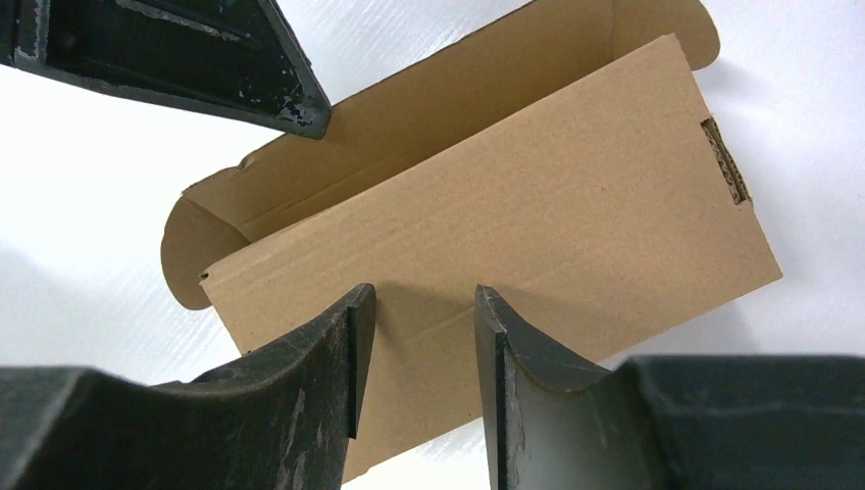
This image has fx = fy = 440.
Input: How far does the TCP still need to travel forward to reach the level of the paper box located at (523, 170) (millimetres)?
Output: 32 millimeters.
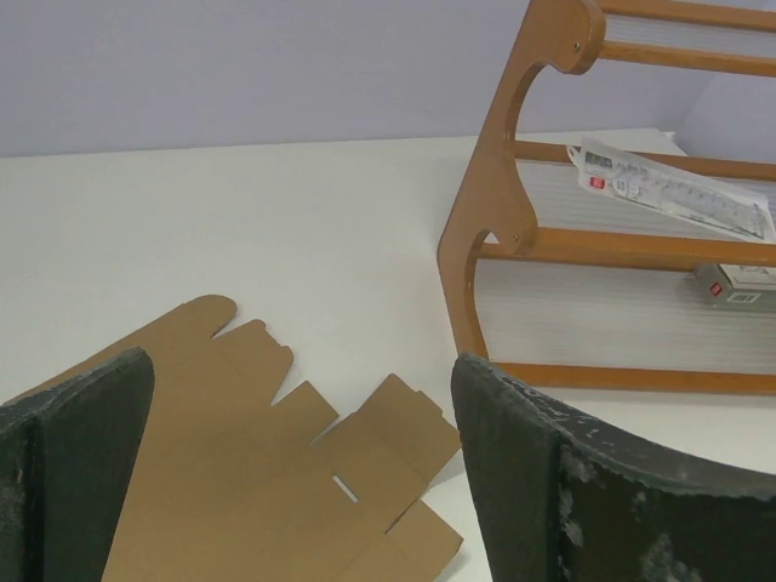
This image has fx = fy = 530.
Input: How far does the TCP still need to travel forward to reach the level of the rack located at (667, 33) (millimetres)?
Output: 316 millimeters.
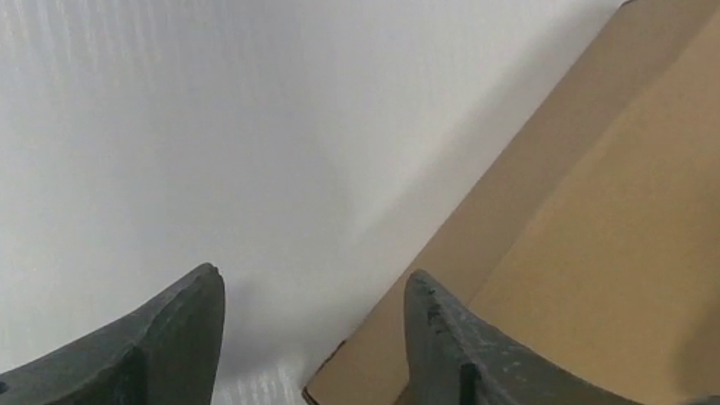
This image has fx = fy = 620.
Input: How far does the TCP still need to travel forward to reach the level of the box located at (611, 248) (millimetres)?
Output: 17 millimeters.
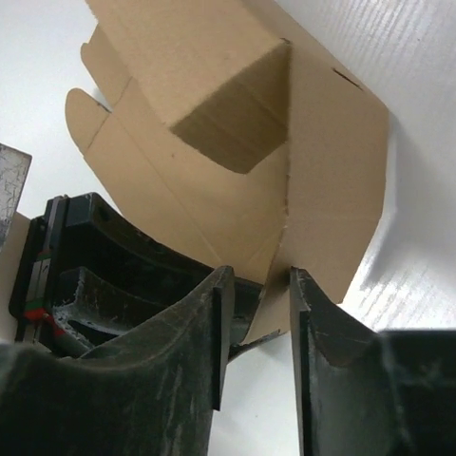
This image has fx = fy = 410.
Input: How far does the TCP still need to travel forward to reach the level of the paper box located at (235, 149) (millimetres)?
Output: 46 millimeters.
